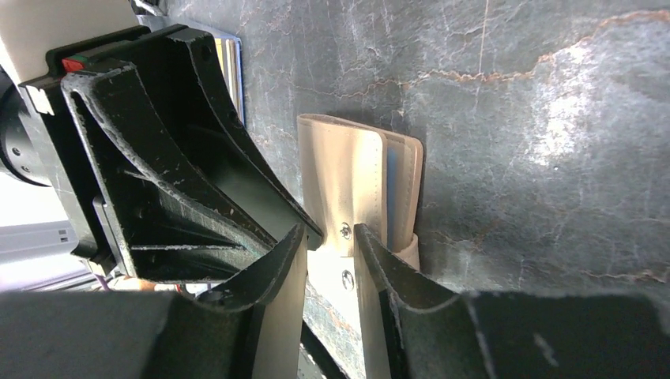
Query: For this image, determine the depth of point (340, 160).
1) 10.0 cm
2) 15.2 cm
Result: 2
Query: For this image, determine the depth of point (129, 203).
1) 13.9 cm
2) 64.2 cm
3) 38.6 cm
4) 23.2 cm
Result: 1
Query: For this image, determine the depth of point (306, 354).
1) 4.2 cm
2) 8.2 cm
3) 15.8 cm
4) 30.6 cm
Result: 4
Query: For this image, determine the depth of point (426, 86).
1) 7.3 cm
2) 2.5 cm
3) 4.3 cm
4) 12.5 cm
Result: 4
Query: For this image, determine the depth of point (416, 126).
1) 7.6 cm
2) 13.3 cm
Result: 2
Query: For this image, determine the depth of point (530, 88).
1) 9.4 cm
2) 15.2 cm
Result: 1
